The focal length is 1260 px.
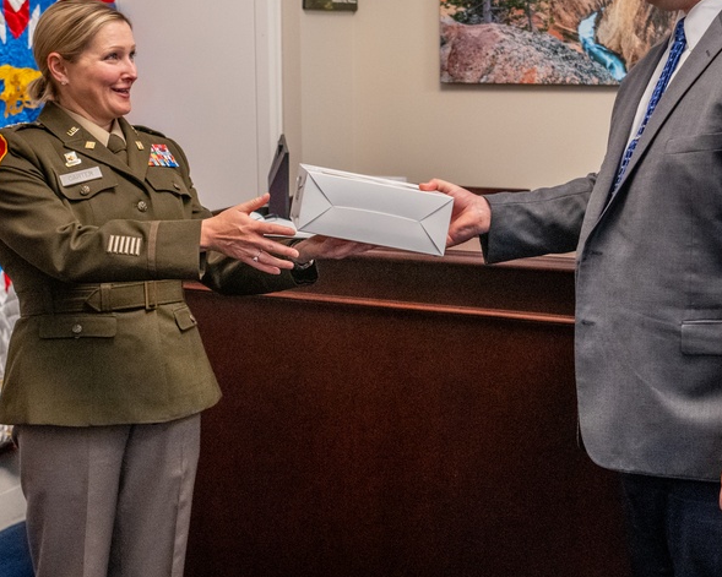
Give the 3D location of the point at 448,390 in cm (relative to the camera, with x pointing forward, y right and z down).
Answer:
(253, 18, 20)

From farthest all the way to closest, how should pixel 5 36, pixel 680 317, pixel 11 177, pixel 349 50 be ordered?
pixel 349 50, pixel 5 36, pixel 11 177, pixel 680 317

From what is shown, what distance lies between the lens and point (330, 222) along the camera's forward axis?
6.64 ft

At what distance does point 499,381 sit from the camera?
2464 millimetres

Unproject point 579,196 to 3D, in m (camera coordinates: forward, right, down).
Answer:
(2.12, 0.37, -0.16)

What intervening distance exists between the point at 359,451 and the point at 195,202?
640 mm

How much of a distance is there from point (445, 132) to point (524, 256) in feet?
7.04

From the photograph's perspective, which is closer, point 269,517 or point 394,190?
point 394,190

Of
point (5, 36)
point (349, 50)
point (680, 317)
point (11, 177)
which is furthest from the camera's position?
point (349, 50)

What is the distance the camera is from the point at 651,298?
1.74m

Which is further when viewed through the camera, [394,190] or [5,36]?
[5,36]

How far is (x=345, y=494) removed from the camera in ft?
8.79

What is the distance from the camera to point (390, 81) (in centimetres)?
431

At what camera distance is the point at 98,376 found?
217 cm

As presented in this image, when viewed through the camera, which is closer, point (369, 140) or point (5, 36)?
point (5, 36)

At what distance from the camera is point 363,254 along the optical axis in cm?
254

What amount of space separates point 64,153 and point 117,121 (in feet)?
0.57

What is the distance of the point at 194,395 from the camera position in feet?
7.46

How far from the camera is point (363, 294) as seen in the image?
2.60m

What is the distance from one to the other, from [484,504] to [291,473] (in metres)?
0.45

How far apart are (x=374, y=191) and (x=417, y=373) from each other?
2.11 feet

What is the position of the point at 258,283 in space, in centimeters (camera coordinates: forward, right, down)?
(235, -19, -1)

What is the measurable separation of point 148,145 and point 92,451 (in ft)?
1.87
